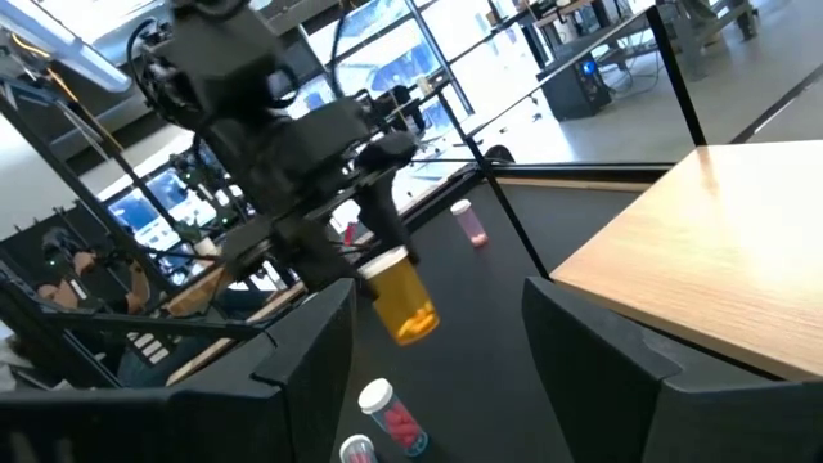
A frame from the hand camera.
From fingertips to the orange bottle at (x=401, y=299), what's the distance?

204 millimetres

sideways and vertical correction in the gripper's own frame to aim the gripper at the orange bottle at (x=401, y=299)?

left by 16 millimetres, down by 100 millimetres

